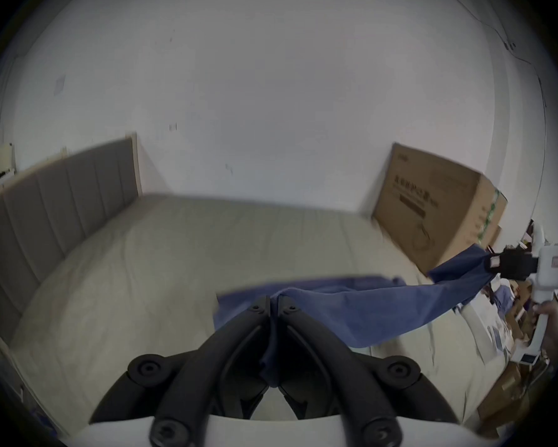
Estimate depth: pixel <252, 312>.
8.7 centimeters

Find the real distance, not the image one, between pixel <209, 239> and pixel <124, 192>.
63.4 centimeters

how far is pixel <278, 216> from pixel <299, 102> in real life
58.5 centimeters

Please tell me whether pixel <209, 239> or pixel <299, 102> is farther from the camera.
pixel <299, 102>

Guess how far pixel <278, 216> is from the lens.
84.9 centimeters

